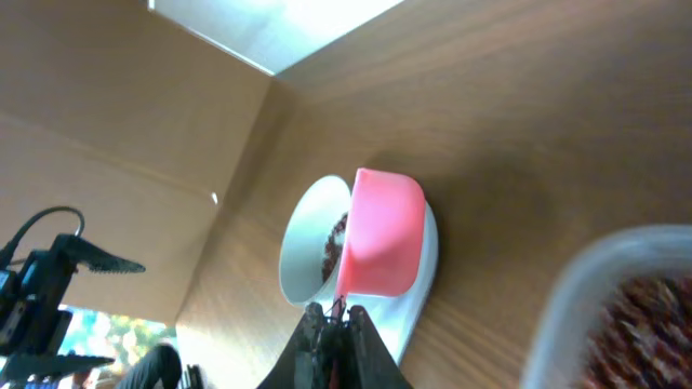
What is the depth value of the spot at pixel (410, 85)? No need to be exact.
Along the camera's viewing axis, the spot at pixel (410, 85) is 437 mm out.

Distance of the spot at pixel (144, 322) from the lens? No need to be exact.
The camera's distance to the spot at pixel (144, 322) comes out to 1013 mm.

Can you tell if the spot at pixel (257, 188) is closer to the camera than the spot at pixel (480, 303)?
No.

